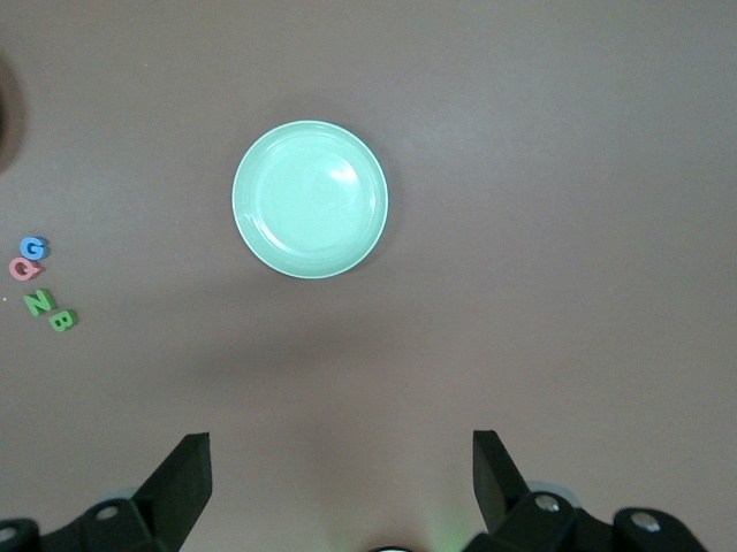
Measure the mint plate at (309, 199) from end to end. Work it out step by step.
True size ≈ 19.9 cm
Edges: (310, 121), (310, 278)
Apparent size = 278 - 121 = 157 px
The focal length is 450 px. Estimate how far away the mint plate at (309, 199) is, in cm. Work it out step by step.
Depth = focal length * true size / apparent size = 450 * 19.9 / 157 = 57.0 cm
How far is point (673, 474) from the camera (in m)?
0.653
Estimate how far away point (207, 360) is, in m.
0.635
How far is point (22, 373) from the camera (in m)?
0.645
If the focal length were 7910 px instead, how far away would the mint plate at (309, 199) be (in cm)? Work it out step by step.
Depth = focal length * true size / apparent size = 7910 * 19.9 / 157 = 1002.6 cm
